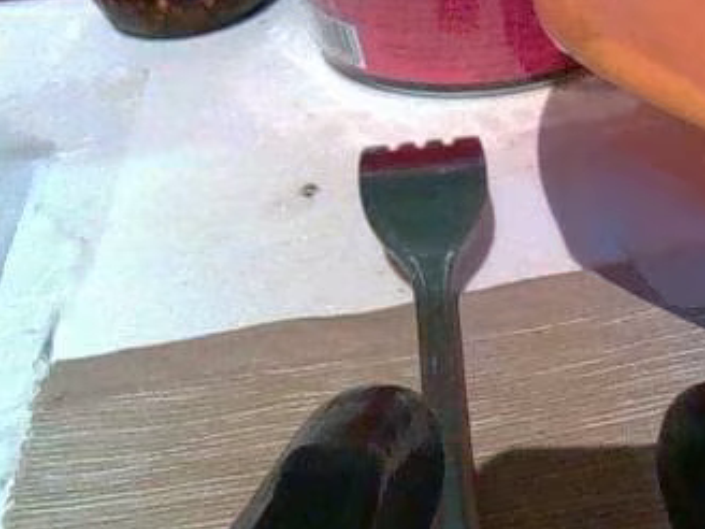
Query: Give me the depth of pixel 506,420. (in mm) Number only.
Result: 148
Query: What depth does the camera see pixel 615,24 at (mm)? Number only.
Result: 149
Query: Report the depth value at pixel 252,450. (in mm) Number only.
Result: 154
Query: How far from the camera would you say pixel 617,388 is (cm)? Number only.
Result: 14.9
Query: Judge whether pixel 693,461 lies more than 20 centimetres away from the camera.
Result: no
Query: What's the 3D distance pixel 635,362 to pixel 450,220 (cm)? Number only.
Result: 4.7
